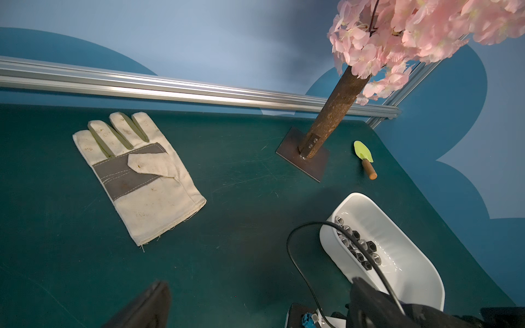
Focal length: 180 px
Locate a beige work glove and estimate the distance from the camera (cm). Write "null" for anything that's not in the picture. 136,176, 32 cm
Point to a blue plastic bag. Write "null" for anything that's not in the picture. null
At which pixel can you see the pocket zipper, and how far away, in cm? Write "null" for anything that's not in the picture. null
